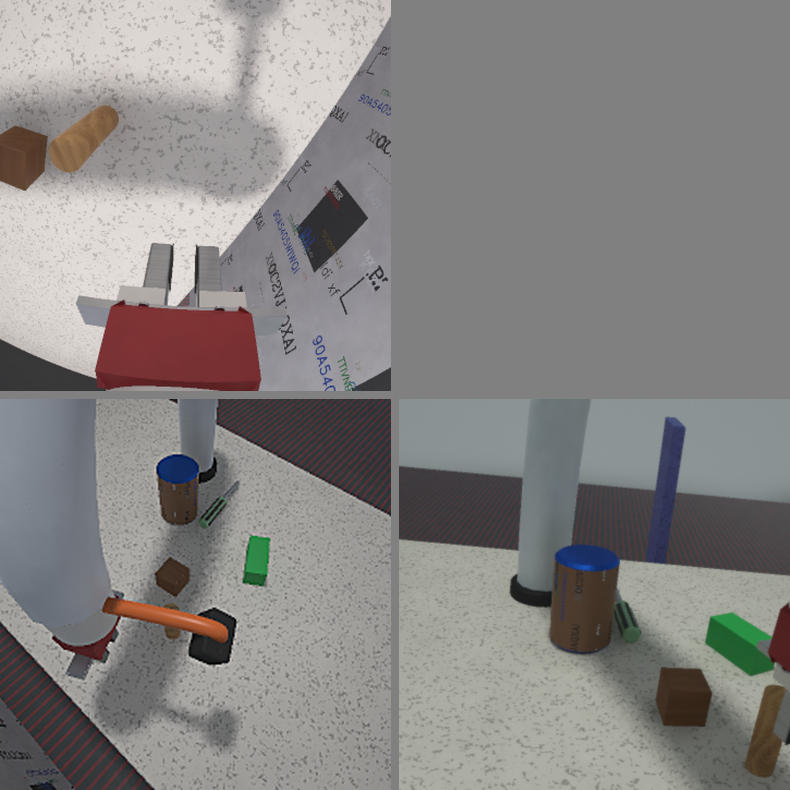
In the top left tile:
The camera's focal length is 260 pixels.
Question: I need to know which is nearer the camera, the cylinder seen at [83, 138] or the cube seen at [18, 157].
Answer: The cylinder

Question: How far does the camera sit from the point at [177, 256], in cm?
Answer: Around 30.1 centimeters

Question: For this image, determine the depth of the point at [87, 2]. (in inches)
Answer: Around 6.3 inches

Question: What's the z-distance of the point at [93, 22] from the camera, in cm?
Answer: Around 16.9 centimeters

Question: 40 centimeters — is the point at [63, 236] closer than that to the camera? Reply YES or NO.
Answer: YES

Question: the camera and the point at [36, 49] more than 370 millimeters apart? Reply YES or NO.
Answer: NO

